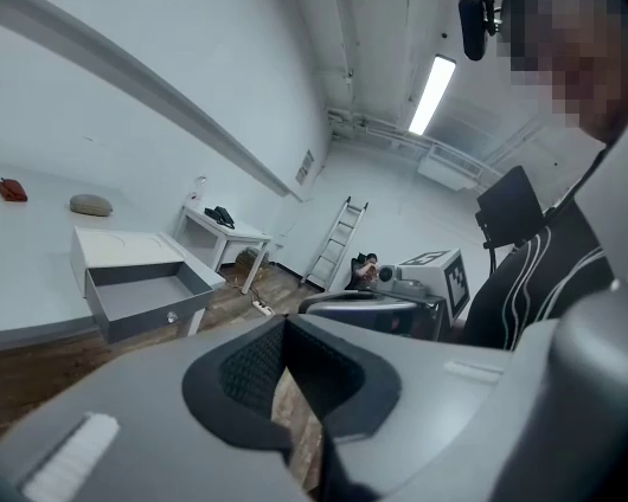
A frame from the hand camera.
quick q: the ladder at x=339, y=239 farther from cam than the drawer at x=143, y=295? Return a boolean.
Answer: true
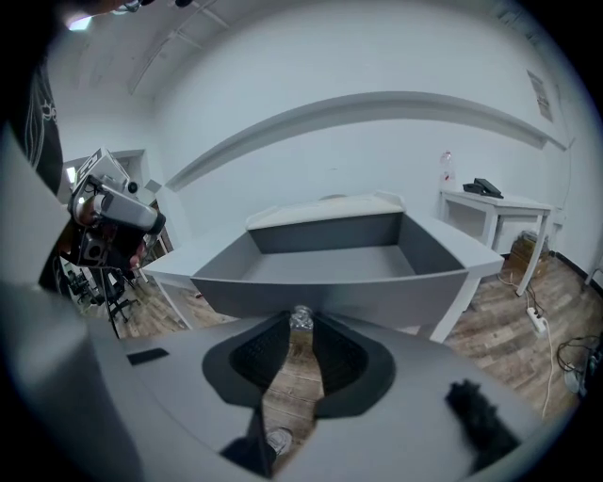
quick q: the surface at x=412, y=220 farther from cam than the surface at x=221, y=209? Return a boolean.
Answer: false
